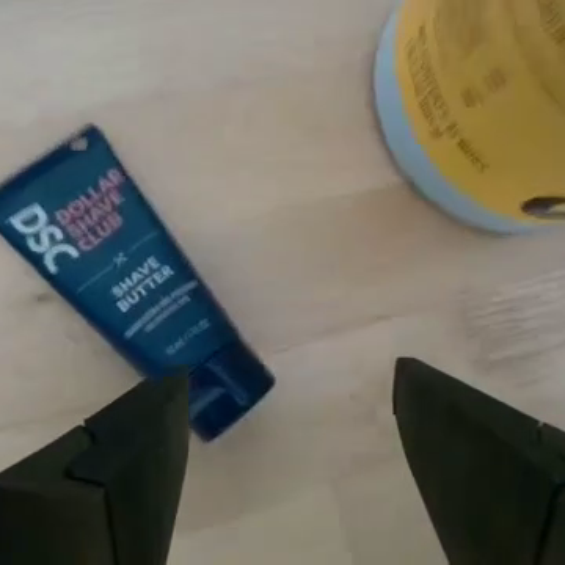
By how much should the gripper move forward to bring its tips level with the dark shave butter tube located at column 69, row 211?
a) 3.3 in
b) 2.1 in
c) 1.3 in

b)

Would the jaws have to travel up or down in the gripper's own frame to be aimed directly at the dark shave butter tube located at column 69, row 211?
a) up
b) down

a)

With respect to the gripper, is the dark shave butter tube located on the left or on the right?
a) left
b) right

a)

